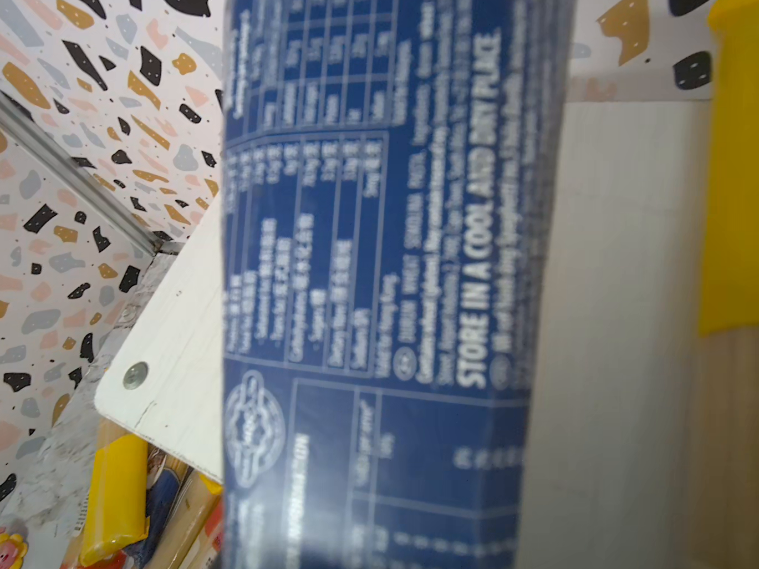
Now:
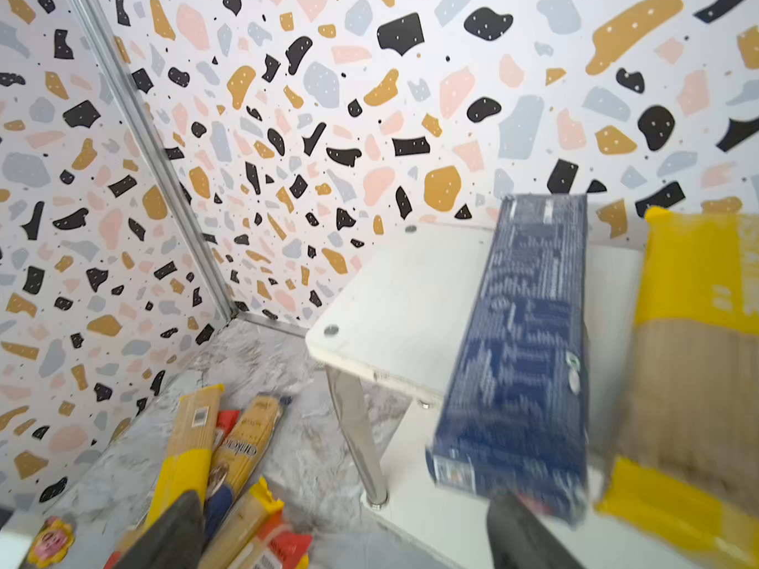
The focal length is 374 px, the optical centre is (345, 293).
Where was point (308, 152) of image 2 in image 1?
[136, 3]
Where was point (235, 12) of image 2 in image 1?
out of view
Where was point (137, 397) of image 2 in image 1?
[67, 370]
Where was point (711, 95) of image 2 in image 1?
out of view
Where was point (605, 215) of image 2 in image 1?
[613, 23]
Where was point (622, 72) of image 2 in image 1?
out of view
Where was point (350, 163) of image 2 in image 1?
[203, 11]
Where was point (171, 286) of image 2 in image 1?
[57, 236]
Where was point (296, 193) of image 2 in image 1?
[153, 78]
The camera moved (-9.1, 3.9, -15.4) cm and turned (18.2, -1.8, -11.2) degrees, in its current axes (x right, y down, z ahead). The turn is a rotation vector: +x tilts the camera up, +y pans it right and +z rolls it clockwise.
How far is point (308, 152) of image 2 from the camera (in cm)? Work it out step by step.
Match in image 1: (136, 3)
Lens distortion: small, but non-square pixels can throw off triangulation
Depth by eye ≈ 60.1 cm
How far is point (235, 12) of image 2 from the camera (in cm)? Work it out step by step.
Match in image 1: out of view, so can't triangulate
Depth by eye ≈ 52.3 cm
